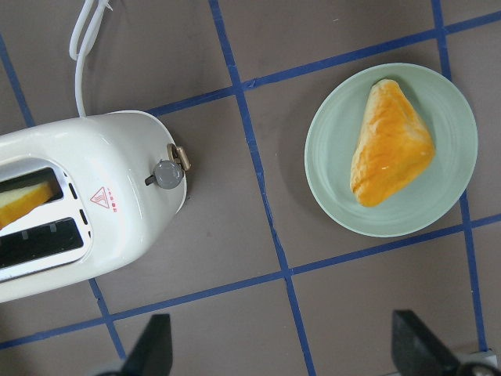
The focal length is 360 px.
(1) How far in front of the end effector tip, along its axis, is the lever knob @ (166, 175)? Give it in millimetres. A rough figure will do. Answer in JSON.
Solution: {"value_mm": 146}
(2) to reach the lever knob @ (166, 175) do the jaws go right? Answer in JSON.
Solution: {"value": false}
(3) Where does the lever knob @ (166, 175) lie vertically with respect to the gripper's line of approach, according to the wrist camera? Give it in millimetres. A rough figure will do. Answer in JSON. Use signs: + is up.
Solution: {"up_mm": 53}
